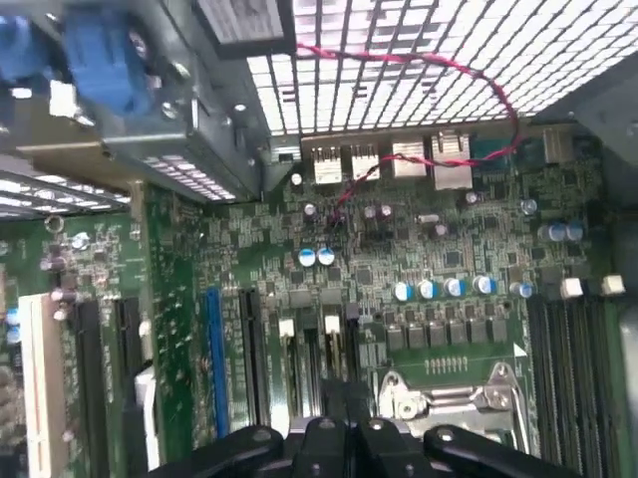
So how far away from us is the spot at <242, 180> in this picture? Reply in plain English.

159 mm or so.

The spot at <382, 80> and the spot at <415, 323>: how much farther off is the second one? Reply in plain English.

Close to 81 mm.

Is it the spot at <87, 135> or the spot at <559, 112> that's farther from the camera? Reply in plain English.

I think the spot at <559, 112>.

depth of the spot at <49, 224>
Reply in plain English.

198 mm.

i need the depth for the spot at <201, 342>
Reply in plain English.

Around 173 mm.

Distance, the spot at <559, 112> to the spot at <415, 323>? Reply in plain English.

About 113 mm, straight-line.

